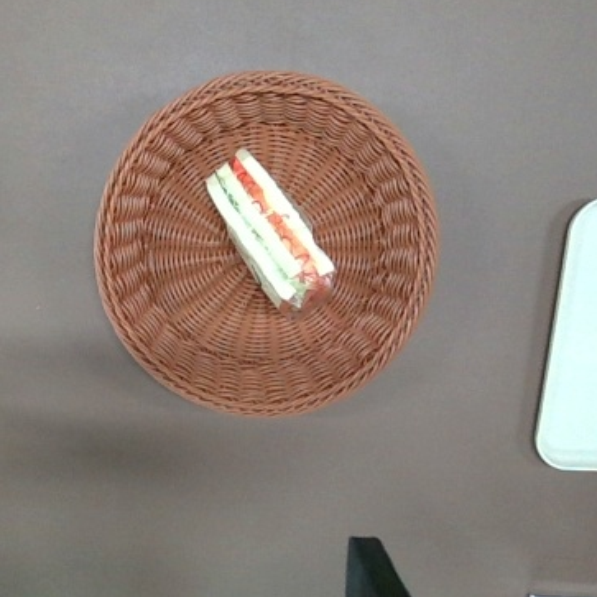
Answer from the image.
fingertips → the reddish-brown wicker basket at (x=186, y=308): 445 millimeters.
